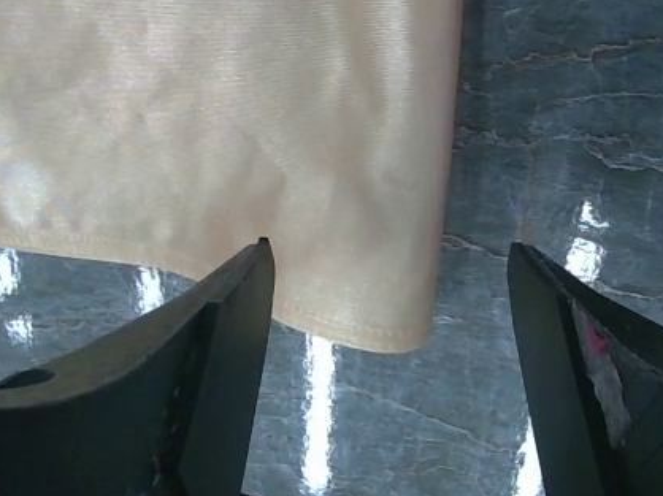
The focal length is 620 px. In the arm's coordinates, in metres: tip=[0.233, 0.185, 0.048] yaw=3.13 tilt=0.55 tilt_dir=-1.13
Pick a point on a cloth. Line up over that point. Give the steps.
Cloth: at (176, 3)
Spot straight below the gripper: (424, 198)
Gap right in the picture ≈ -0.073 m
Gap up in the picture ≈ 0.055 m
Picture right, in the arm's axes = (cos(yaw), sin(yaw)) = (cos(3.13), sin(3.13)) = (-1.000, 0.012)
Picture up, in the arm's axes = (-sin(yaw), cos(yaw)) = (-0.012, -1.000)
Move = gap right · picture right + gap up · picture up = -0.073 · (-1.000, 0.012) + 0.055 · (-0.012, -1.000) = (0.072, -0.056) m
New position = tip + move = (0.233, 0.185) + (0.072, -0.056) = (0.305, 0.129) m
Length of the move = √(0.072² + (-0.056)²) = 0.091 m
Lined up before the move (within 0.02 m)? 0.091 ≥ 0.02, so no
